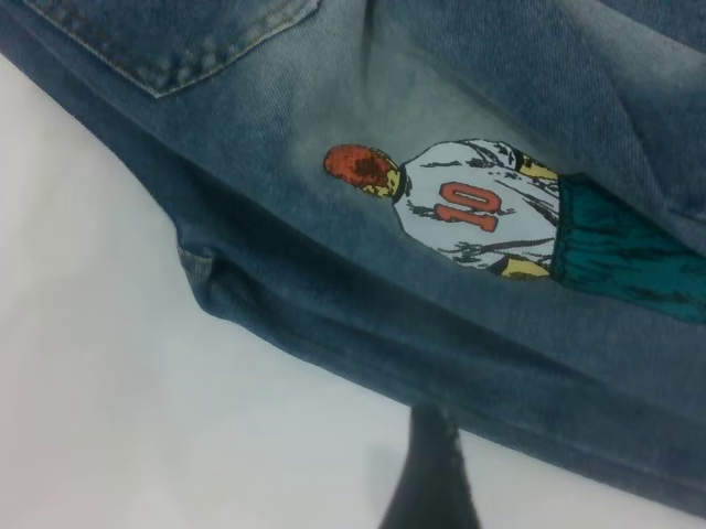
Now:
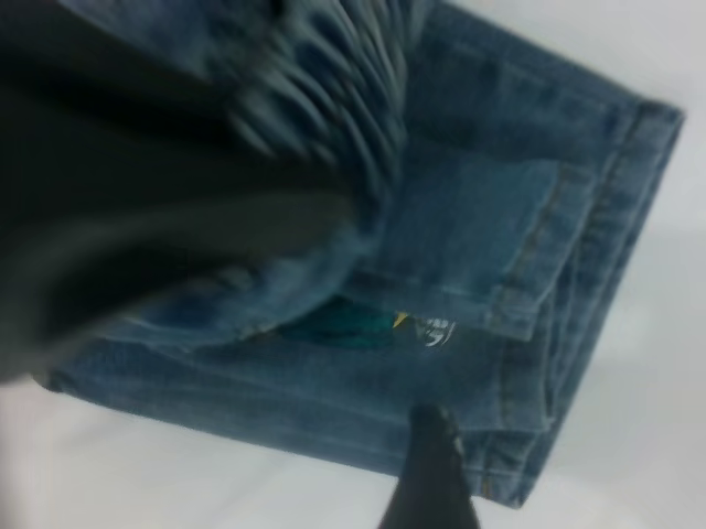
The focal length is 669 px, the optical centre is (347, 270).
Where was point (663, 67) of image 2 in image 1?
out of view
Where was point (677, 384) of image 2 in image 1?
out of view
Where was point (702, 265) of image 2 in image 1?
out of view
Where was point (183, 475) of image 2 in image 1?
[329, 491]
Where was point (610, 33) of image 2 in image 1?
out of view
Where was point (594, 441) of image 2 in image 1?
out of view
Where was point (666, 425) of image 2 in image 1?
out of view
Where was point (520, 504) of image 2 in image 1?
out of view
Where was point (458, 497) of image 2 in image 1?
on the gripper
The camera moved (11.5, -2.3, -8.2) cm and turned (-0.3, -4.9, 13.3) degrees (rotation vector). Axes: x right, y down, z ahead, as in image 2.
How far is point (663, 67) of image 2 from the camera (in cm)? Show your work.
In image 1: out of view, so can't triangulate
Depth by eye ≈ 29.3 cm
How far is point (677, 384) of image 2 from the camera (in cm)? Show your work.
In image 1: out of view, so can't triangulate
Depth by eye ≈ 29.5 cm
